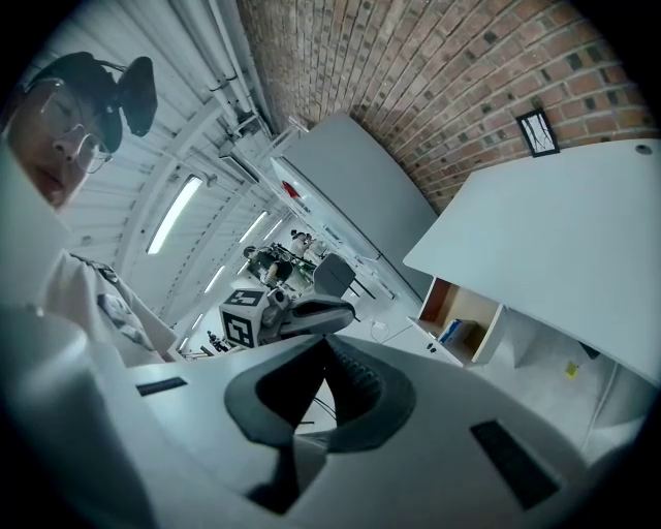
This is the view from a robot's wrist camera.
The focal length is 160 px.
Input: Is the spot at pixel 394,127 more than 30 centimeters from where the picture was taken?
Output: yes
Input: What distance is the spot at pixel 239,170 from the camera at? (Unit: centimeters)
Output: 214.4 centimeters
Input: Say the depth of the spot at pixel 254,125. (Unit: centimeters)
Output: 154.8 centimeters
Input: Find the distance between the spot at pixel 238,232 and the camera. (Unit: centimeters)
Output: 381.5 centimeters
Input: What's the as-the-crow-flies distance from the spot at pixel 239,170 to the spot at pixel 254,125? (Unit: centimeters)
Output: 83.1 centimeters
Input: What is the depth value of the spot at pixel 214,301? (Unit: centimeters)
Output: 390.7 centimeters
